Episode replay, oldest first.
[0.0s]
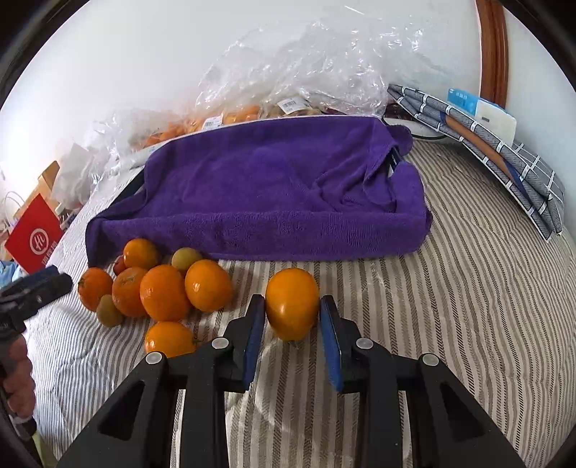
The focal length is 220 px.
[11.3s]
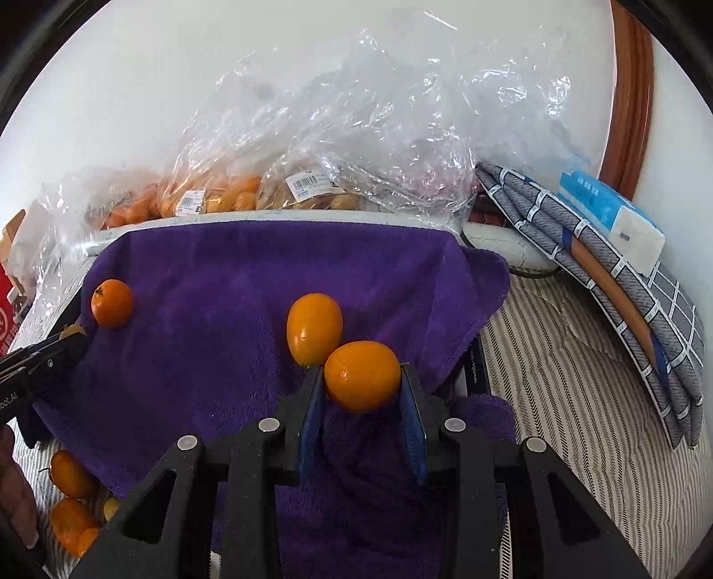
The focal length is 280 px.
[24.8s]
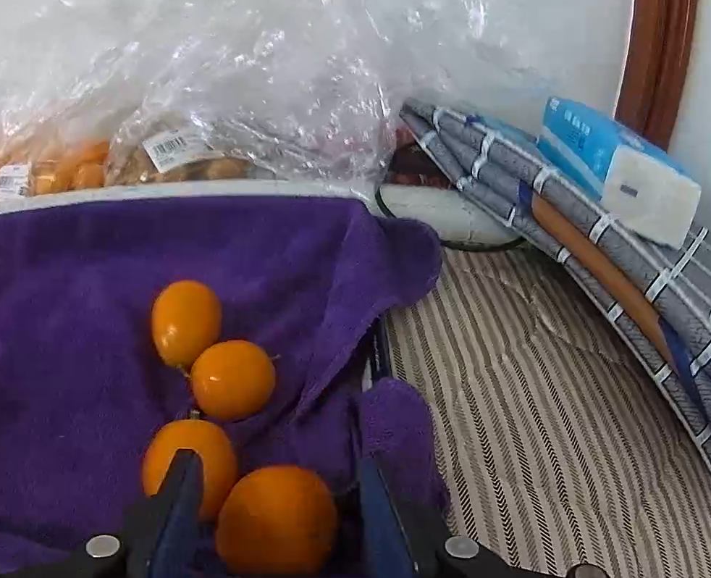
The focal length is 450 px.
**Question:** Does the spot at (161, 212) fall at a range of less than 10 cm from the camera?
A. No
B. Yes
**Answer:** A. No

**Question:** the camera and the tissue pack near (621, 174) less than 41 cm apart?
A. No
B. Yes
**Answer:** B. Yes

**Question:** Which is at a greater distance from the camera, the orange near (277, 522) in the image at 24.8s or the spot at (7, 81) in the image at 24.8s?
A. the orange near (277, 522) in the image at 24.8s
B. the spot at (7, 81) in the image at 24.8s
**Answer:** B. the spot at (7, 81) in the image at 24.8s

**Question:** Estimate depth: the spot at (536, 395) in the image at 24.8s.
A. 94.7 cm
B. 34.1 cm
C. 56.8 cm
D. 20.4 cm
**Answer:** D. 20.4 cm

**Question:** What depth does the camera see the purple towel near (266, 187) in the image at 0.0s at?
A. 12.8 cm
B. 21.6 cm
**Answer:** B. 21.6 cm

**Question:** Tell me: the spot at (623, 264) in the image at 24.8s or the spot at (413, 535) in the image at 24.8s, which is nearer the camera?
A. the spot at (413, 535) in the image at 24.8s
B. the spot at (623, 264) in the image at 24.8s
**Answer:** A. the spot at (413, 535) in the image at 24.8s

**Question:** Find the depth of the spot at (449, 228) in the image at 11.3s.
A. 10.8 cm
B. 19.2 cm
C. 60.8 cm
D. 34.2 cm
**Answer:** B. 19.2 cm

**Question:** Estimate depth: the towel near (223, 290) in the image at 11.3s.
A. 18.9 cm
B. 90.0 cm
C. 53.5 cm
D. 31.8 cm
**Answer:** A. 18.9 cm

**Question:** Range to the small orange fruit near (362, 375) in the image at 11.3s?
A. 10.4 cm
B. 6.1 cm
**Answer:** A. 10.4 cm

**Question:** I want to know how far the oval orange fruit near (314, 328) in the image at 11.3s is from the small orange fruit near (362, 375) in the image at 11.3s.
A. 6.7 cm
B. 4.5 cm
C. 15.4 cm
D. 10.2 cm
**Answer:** B. 4.5 cm

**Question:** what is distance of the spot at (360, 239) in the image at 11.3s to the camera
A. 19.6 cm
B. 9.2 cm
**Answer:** A. 19.6 cm

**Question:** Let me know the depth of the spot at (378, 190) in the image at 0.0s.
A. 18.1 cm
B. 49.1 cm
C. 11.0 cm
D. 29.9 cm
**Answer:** A. 18.1 cm

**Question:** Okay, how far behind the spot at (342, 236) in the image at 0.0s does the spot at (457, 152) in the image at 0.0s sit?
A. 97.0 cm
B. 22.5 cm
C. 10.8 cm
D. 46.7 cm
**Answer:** C. 10.8 cm

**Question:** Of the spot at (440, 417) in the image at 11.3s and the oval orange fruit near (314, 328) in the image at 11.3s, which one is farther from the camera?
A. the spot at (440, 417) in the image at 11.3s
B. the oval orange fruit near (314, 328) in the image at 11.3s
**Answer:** B. the oval orange fruit near (314, 328) in the image at 11.3s

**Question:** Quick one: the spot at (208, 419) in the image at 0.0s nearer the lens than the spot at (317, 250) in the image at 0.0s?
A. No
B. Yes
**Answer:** B. Yes

